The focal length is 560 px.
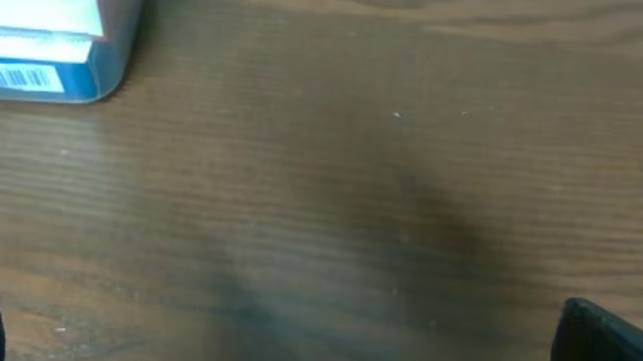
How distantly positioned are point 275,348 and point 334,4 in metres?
0.188

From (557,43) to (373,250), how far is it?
0.169 m

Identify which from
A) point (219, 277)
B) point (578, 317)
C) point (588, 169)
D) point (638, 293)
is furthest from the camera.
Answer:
point (588, 169)

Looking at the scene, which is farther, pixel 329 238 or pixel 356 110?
pixel 356 110

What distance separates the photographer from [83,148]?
0.235 m

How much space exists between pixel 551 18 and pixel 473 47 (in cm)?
5.8

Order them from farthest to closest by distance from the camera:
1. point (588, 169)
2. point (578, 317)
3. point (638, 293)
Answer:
point (588, 169), point (638, 293), point (578, 317)

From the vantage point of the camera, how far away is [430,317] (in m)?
0.217

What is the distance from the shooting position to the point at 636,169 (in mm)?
269

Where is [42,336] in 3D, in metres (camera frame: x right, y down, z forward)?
(-0.098, 0.055, 0.193)

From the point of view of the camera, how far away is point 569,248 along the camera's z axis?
9.51 inches

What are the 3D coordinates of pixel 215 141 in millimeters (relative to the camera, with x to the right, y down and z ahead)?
(-47, -17, 246)

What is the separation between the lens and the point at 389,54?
28.9 cm

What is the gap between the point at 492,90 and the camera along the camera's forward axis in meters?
0.284

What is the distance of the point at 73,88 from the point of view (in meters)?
0.234

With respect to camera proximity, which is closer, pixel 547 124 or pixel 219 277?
pixel 219 277

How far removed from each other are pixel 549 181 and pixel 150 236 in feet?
0.575

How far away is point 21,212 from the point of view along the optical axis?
21.6 centimetres

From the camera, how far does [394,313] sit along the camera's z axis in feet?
0.709

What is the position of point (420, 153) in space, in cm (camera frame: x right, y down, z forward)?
(4.4, -1.3, 25.7)

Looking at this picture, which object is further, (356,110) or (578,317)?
(356,110)

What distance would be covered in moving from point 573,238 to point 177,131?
0.175 meters

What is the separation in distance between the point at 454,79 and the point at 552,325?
0.124 m
